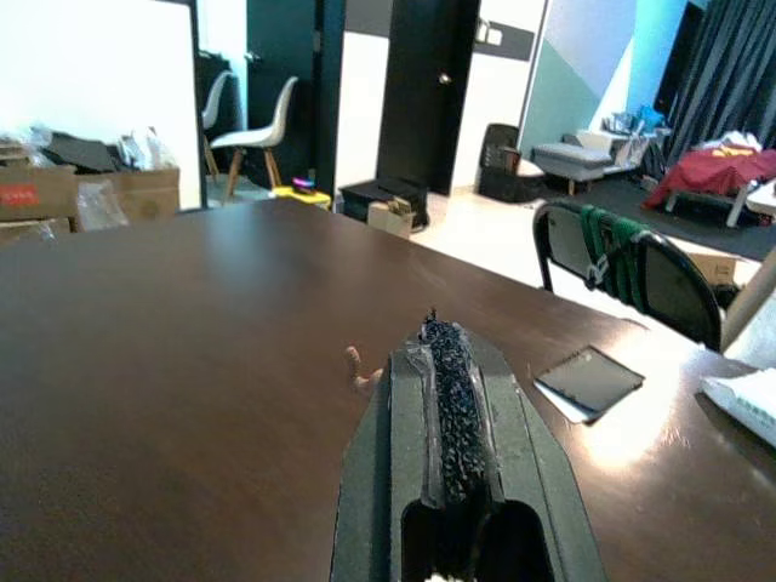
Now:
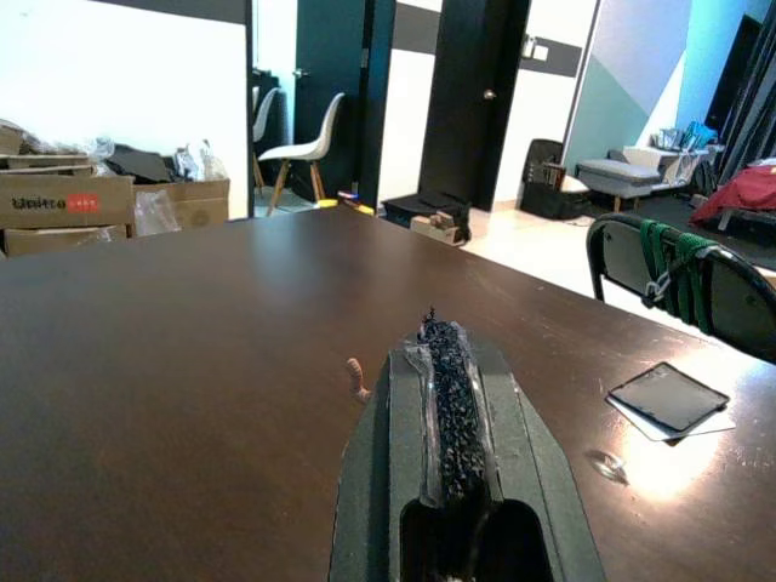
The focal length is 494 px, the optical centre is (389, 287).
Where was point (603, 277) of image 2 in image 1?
[549, 260]
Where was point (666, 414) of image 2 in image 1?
[586, 395]
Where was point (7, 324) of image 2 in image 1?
out of view
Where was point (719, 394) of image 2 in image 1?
[637, 375]
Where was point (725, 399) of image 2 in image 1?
[642, 379]
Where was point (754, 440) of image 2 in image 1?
[667, 417]
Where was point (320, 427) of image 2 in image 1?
[248, 424]
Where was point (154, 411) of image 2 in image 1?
[76, 417]
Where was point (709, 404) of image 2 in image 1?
[627, 384]
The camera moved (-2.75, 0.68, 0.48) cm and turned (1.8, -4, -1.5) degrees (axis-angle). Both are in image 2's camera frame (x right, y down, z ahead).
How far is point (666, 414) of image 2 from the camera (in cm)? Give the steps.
In image 1: (586, 395)
Lens distortion: small
Corrected for the turn = (586, 395) rotated by (-1.8, 4, 1.5) degrees = (626, 421)
Disparity in x = 626 − 666 = -40 px
Pixels from centre = 626 − 389 = 237 px
Depth = (focal length × move right − pixels from centre × move ahead) ÷ disparity = (494 × (-2.75) − 237 × 0.48) ÷ (-40) = (-1358.5 − 113.76) ÷ (-40) = -1472.26 ÷ (-40) = 36.8 cm
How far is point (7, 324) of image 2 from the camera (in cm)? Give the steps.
In image 1: out of view, so can't triangulate
Estimated depth ≈ 39.5 cm
